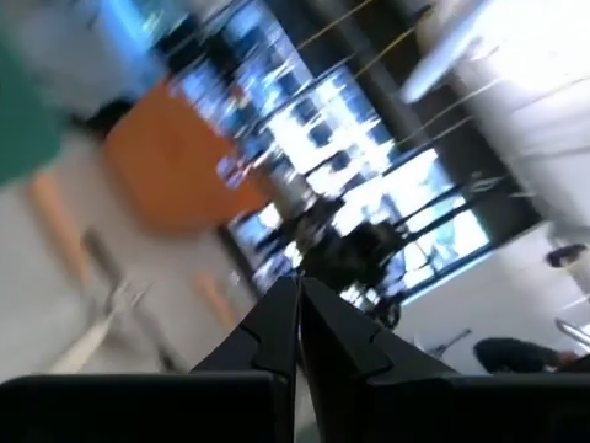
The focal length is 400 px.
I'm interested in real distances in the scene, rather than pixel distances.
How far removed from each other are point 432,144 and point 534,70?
976 millimetres

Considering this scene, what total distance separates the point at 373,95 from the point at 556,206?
1.918 metres

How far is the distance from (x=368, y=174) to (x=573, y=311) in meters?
2.339

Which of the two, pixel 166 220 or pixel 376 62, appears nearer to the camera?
pixel 166 220

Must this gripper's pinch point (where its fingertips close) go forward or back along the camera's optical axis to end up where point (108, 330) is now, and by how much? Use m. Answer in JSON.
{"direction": "forward", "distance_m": 0.229}

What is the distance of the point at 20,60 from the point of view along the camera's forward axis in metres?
0.215

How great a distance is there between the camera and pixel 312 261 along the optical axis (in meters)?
0.610

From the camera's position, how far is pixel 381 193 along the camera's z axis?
12.575 ft

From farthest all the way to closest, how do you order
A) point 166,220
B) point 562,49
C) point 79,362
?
1. point 562,49
2. point 166,220
3. point 79,362

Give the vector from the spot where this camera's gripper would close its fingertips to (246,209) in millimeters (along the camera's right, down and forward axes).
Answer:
(-89, -41, 597)

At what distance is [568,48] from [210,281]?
3103 millimetres

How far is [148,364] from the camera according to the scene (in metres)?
0.370

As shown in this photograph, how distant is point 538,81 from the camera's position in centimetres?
310.6

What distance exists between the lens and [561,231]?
3866mm

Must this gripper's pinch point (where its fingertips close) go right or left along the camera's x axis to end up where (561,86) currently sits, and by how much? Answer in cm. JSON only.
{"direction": "right", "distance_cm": 187.4}

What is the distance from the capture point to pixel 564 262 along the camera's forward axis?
392.5cm

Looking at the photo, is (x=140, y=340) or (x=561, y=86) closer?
(x=140, y=340)

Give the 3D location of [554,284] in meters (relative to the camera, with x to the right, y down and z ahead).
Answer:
(2.446, 0.601, 3.955)

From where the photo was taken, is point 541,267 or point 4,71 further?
point 541,267

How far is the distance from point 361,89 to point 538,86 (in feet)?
4.488

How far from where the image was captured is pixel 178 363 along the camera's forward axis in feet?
1.358

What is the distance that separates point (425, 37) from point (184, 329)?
12.725ft

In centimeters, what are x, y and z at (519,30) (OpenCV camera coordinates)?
(157.2, -134.8, 294.3)

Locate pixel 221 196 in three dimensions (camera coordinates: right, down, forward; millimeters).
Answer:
(-96, -33, 513)

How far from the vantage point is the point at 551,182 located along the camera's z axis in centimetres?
364.7

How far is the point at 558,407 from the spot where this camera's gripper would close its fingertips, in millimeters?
76

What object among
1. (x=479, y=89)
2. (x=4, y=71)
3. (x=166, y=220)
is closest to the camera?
(x=4, y=71)
